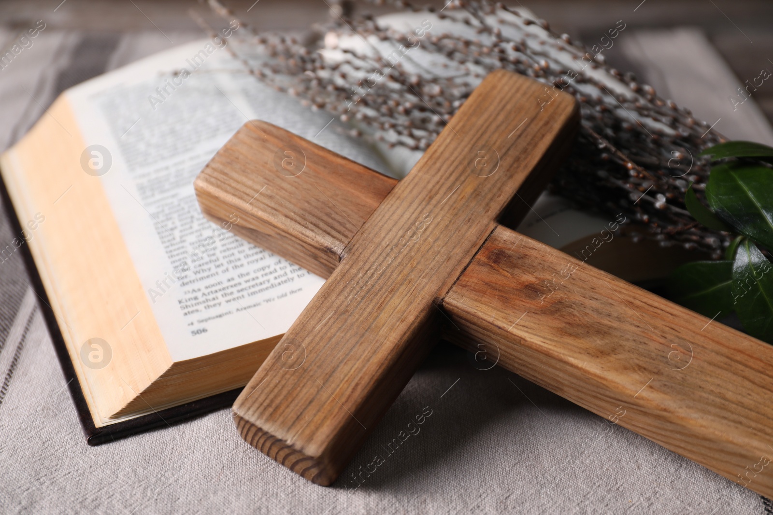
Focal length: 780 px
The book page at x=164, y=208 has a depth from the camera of 0.361 m.
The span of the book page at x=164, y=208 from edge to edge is 0.125 m.
